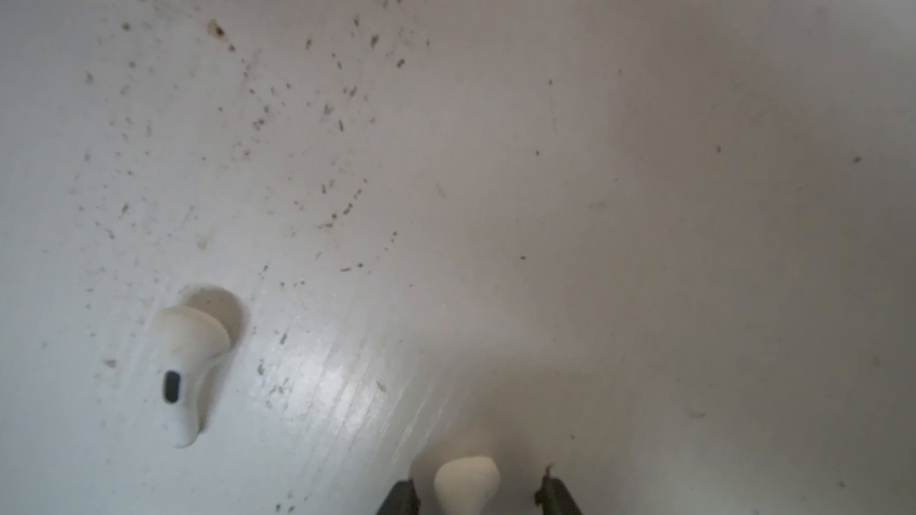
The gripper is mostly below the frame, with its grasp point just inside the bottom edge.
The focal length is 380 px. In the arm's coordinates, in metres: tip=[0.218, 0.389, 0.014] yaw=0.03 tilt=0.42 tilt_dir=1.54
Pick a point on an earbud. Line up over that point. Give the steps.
Earbud: at (467, 478)
Going straight down, the gripper lands at: (474, 502)
Offset right in the image ~ -0.002 m
Offset up in the image ~ 0.005 m
Image right, in the arm's axes = (cos(yaw), sin(yaw)) = (cos(0.03), sin(0.03)) = (1.000, 0.030)
Image up, in the arm's axes = (-sin(yaw), cos(yaw)) = (-0.030, 1.000)
Move = offset right * image right + offset up * image up = -0.002 * (1.000, 0.030) + 0.005 * (-0.030, 1.000) = (-0.002, 0.005) m
New position = tip + move = (0.218, 0.389) + (-0.002, 0.005) = (0.216, 0.394) m
Distance to move = sqrt((-0.002)**2 + 0.005**2) = 0.005 m
Already lined up (within 0.02 m)? 0.005 < 0.02, so yes
